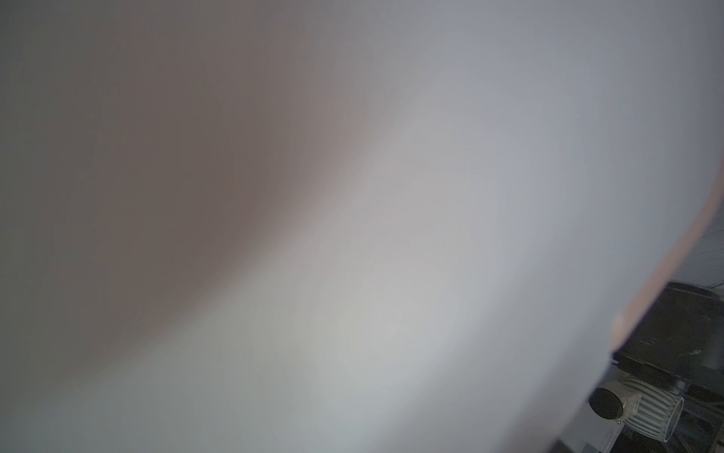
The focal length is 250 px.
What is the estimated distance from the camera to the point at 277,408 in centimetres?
17.6

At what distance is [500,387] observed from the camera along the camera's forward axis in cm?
29.4

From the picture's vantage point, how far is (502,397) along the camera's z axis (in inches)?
11.68

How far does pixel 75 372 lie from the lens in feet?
0.412

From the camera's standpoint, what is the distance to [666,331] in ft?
0.736
